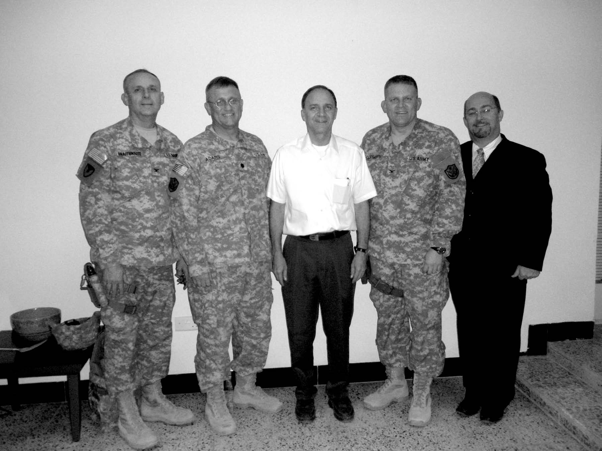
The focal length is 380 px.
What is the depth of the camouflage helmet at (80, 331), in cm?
207.8
